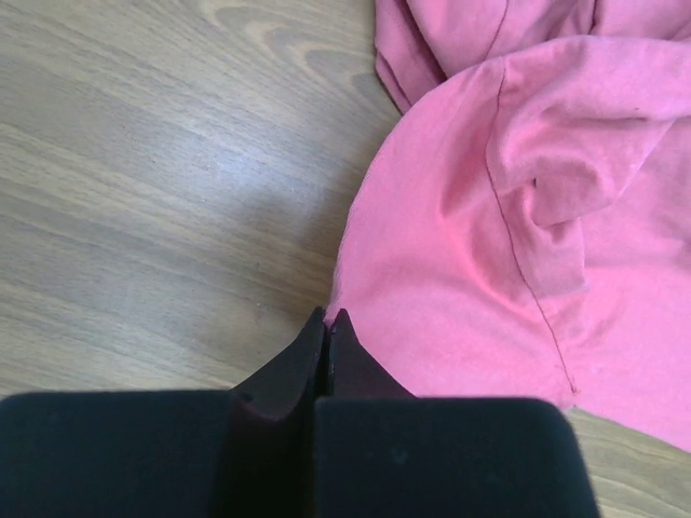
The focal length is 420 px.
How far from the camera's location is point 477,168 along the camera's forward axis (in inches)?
8.08

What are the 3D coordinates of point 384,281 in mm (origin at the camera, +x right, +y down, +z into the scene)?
(17, 8, 202)

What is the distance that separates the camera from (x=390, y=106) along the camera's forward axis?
221mm

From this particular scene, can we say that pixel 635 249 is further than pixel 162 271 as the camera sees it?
Yes

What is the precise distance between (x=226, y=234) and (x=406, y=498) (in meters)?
0.20

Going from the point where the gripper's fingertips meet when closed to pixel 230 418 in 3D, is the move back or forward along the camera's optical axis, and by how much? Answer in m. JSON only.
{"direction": "back", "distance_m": 0.112}

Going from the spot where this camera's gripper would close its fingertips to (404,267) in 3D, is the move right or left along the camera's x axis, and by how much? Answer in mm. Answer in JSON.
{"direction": "right", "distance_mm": 34}

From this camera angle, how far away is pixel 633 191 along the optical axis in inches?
9.04

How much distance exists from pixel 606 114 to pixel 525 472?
0.19m

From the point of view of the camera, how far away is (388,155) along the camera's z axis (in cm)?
17.8

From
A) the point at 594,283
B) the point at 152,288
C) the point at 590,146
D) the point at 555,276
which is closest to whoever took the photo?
the point at 590,146

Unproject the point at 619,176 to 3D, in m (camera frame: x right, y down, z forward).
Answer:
(0.122, -0.040, 0.188)

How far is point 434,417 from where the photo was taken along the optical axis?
32 millimetres

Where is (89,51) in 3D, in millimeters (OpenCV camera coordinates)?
(-117, -96, 189)

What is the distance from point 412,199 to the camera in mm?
199

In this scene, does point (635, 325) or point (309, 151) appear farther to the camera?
point (635, 325)

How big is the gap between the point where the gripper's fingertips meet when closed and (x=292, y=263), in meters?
0.08

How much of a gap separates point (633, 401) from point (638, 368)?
23 millimetres

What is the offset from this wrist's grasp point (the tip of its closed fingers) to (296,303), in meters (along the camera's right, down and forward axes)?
(-0.021, 0.002, 0.073)

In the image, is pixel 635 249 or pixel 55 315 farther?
pixel 635 249

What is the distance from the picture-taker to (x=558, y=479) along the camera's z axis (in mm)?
29

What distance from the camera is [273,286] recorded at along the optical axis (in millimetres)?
219

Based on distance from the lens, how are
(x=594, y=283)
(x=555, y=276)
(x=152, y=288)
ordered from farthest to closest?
(x=594, y=283) > (x=555, y=276) > (x=152, y=288)

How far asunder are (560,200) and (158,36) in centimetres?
20.4

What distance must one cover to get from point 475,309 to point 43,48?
0.785ft

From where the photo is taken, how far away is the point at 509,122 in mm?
187

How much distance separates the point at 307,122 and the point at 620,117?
0.14 m
